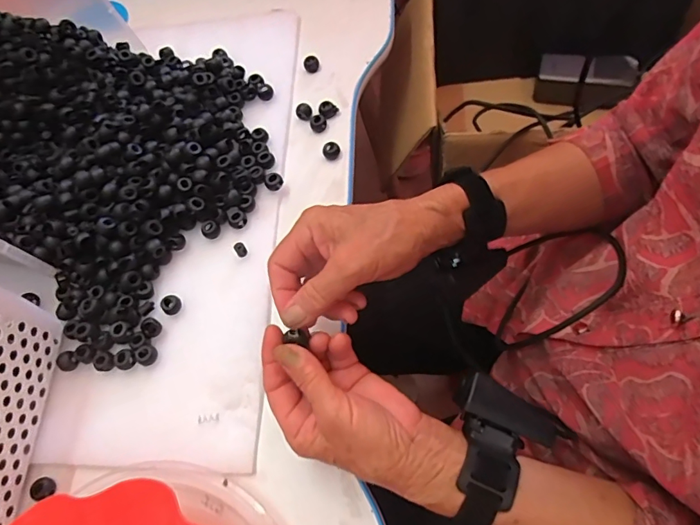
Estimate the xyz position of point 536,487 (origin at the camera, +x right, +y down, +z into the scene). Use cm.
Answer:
(12.4, 15.0, 31.0)

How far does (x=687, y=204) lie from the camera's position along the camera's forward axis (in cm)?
28.6

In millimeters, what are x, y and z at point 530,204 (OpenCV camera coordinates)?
(138, -44, 360)

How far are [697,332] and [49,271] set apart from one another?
0.509 metres

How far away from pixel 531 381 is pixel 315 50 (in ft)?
1.431

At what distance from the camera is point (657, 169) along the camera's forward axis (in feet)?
1.145

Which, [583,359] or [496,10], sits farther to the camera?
[496,10]

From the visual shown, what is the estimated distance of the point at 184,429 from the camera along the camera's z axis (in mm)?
371

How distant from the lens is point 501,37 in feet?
2.275

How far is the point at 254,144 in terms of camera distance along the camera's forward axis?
0.481 m

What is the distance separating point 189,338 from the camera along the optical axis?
0.409 meters

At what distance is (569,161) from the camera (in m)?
0.365

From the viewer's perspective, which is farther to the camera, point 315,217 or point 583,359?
point 583,359

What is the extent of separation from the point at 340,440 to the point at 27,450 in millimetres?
268

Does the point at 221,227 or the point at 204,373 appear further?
the point at 221,227

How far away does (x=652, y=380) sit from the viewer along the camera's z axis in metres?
0.304

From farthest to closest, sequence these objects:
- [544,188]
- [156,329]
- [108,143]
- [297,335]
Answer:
1. [108,143]
2. [156,329]
3. [544,188]
4. [297,335]

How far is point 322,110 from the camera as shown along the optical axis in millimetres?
505

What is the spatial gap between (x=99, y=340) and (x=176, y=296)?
0.247ft

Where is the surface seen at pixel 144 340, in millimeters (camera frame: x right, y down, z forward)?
(-180, 69, 404)

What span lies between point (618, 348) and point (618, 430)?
57mm

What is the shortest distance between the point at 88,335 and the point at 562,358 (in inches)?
15.77

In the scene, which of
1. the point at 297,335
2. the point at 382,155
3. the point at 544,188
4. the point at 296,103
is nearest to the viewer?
the point at 297,335
